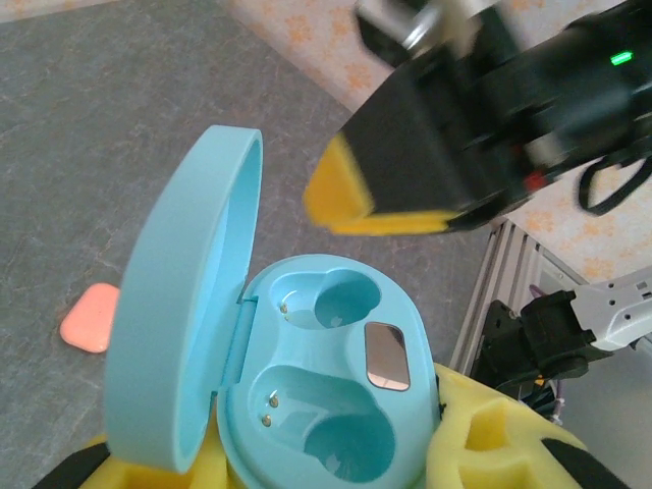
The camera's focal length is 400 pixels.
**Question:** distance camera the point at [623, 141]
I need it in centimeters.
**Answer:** 16.0 cm

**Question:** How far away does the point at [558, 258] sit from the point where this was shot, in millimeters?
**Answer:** 757 mm

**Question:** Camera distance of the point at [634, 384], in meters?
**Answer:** 0.659 m

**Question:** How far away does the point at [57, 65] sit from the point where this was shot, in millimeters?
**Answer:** 496 mm

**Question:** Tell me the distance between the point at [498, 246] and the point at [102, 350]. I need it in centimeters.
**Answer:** 62.0 cm

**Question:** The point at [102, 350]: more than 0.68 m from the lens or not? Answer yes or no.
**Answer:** No

